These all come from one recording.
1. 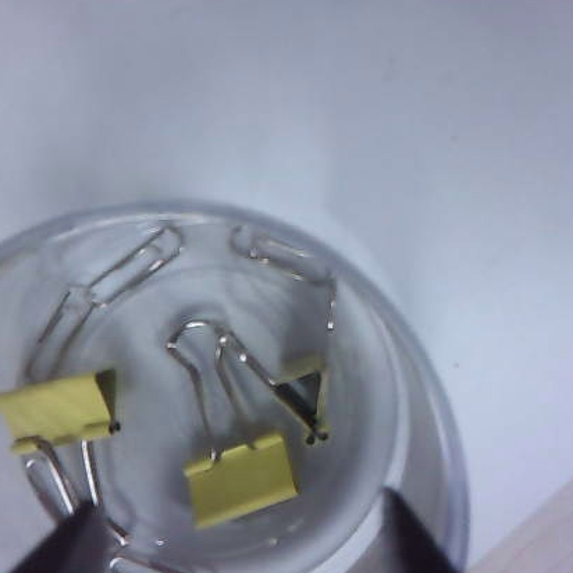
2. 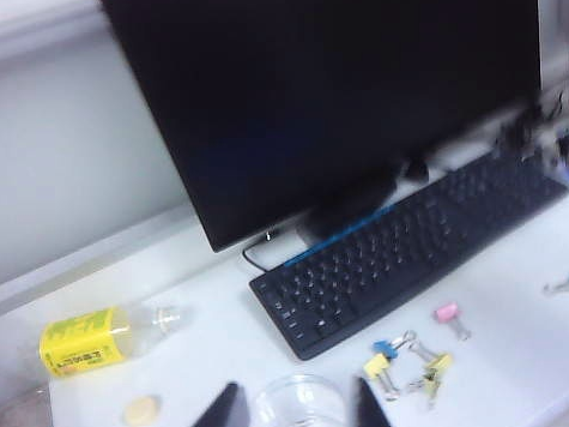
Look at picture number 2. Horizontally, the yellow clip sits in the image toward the right.
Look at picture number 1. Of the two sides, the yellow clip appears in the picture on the left.
